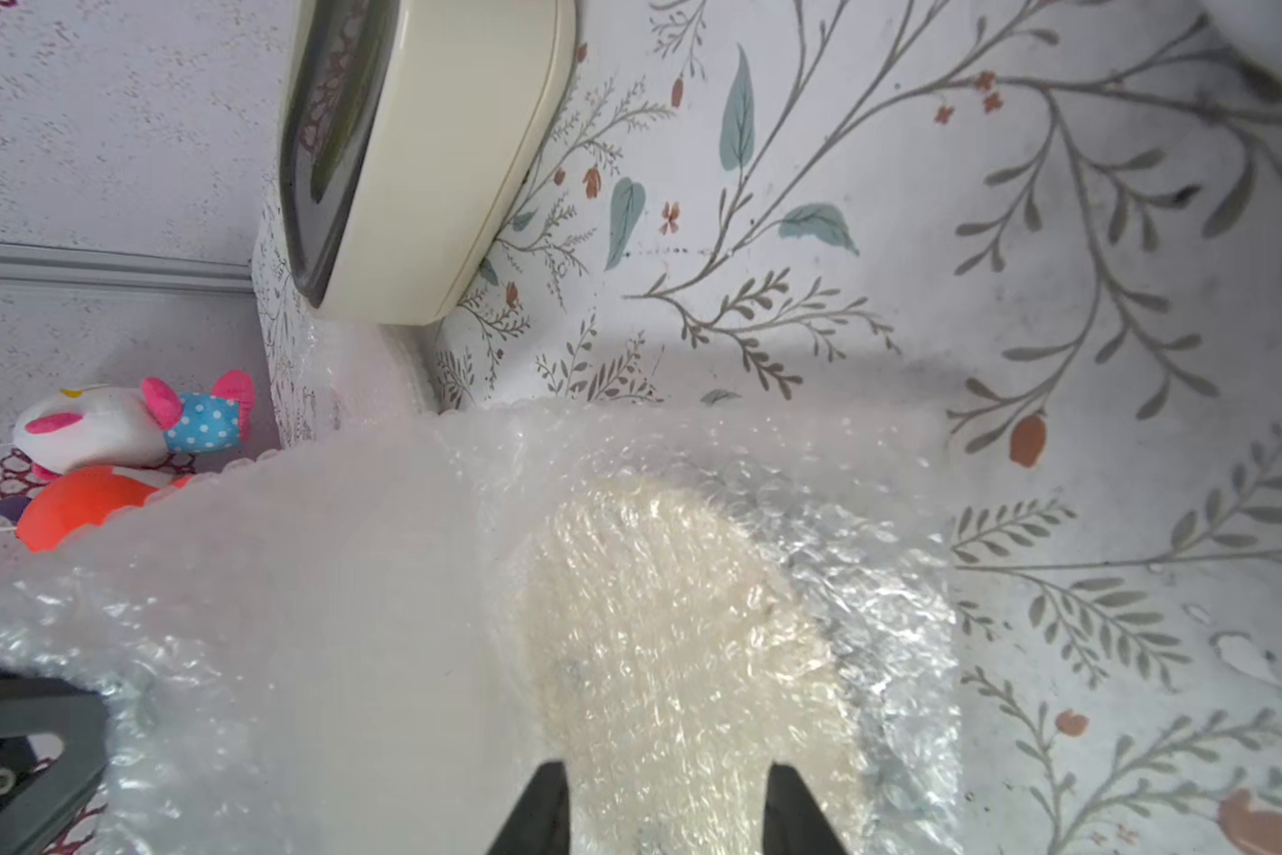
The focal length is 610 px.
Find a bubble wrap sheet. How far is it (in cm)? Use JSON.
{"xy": [645, 594], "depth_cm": 20.5}
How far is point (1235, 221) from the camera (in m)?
0.11
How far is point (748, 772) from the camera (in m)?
0.19
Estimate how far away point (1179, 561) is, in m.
0.12
